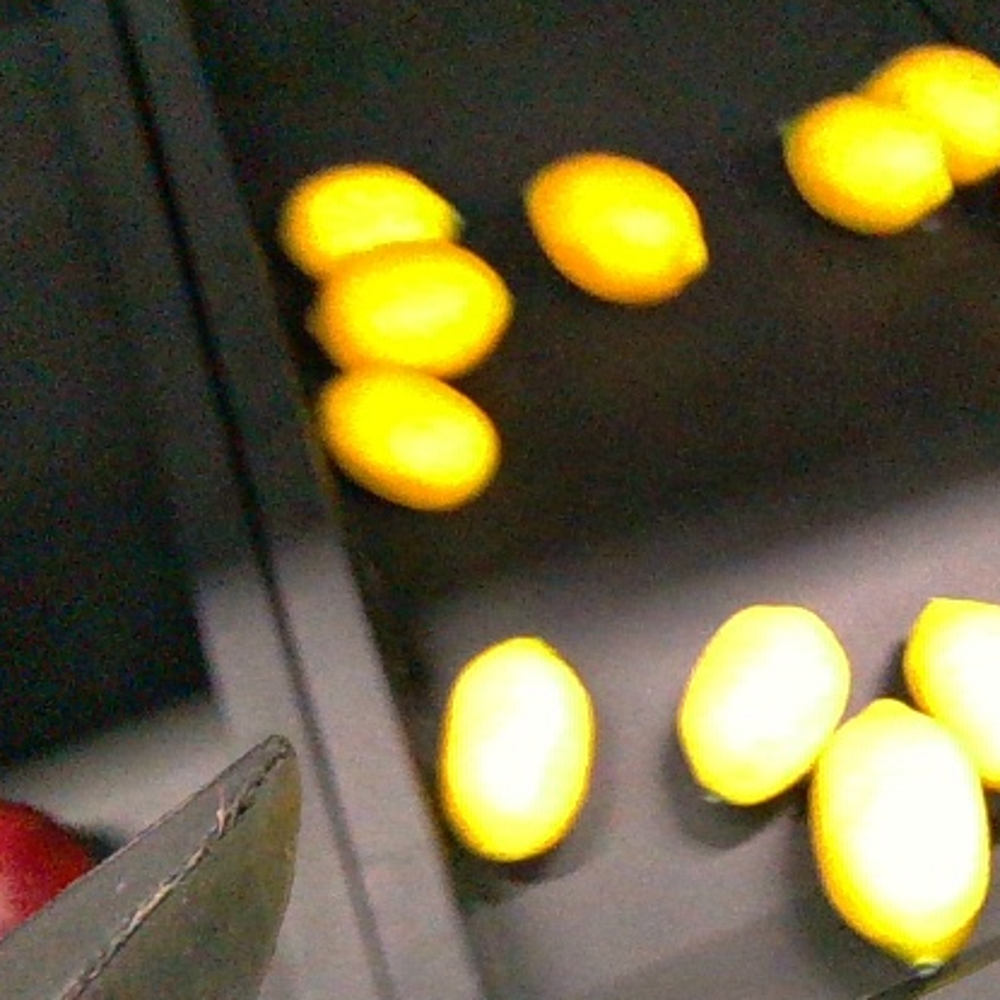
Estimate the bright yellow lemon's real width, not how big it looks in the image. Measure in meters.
0.059 metres
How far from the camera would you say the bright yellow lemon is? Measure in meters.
0.305 metres
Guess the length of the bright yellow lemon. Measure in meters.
0.088 metres
